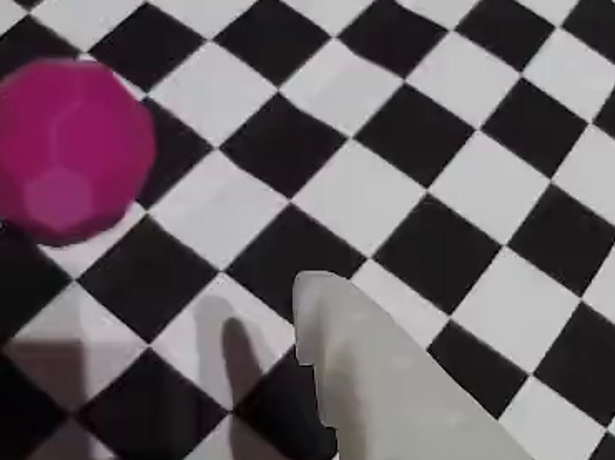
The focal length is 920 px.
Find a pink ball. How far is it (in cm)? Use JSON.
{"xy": [62, 135], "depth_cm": 15.4}
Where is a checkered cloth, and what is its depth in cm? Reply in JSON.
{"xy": [413, 88], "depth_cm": 19.7}
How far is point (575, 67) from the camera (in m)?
0.20
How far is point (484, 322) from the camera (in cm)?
16.6
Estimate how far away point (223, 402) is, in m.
0.16
